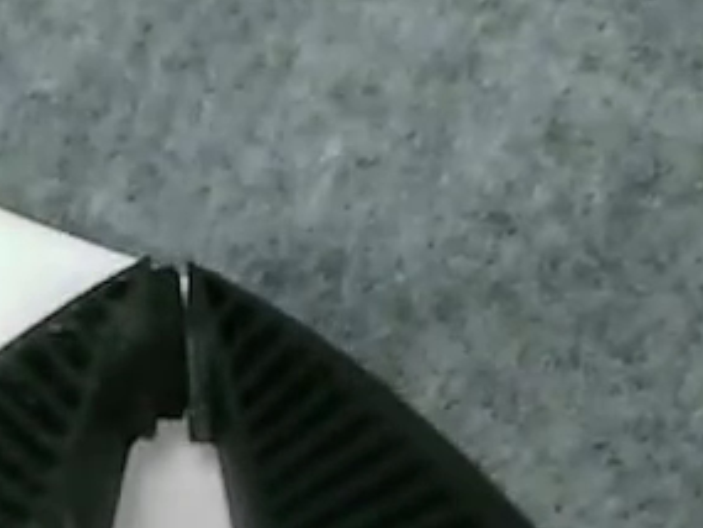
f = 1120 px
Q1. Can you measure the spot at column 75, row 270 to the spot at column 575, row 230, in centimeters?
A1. 6.1 centimeters

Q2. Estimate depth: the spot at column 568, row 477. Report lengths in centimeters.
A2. 14.7 centimeters

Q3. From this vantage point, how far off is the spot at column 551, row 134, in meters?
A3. 0.138 meters

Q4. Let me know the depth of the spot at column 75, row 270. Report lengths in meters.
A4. 0.124 meters

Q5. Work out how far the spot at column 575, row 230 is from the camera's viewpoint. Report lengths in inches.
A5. 5.6 inches

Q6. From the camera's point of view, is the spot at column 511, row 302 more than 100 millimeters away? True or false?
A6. True

